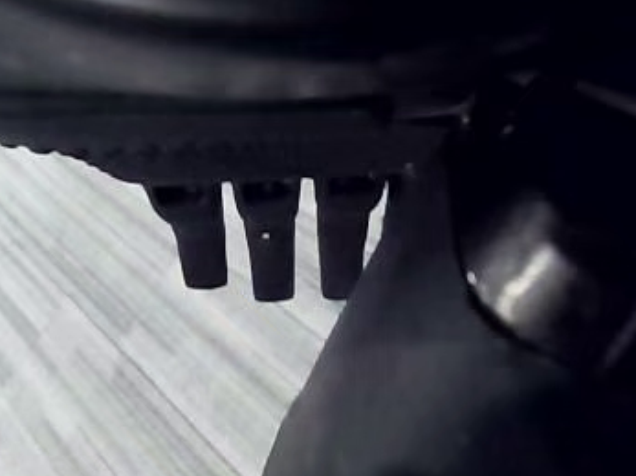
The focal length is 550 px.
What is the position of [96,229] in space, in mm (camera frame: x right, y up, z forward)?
(-355, 12, 885)

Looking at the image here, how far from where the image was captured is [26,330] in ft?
2.90

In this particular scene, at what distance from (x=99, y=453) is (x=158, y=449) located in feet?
0.33

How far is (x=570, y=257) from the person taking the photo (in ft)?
0.19

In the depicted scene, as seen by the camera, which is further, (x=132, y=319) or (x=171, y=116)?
(x=132, y=319)

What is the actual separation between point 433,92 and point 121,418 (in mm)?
807

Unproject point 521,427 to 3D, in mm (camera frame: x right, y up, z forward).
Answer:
(24, -22, 64)

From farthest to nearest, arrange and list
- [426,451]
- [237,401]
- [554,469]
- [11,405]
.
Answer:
1. [11,405]
2. [237,401]
3. [426,451]
4. [554,469]

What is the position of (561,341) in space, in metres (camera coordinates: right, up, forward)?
(0.026, -0.011, 0.059)

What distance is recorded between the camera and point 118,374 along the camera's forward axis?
790mm

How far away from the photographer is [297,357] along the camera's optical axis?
2.245ft

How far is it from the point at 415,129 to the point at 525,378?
3.2 centimetres

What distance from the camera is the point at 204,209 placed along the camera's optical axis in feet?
0.42

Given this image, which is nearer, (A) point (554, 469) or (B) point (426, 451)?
(A) point (554, 469)

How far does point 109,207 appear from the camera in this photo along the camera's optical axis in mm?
887

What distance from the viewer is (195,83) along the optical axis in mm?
60

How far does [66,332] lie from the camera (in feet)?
2.79

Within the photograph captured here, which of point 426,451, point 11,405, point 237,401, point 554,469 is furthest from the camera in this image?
point 11,405

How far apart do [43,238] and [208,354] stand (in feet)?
1.31

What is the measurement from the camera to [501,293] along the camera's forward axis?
0.06 metres

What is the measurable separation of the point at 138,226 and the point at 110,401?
262 millimetres

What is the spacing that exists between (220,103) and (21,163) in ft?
3.57

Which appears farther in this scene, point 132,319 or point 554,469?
point 132,319
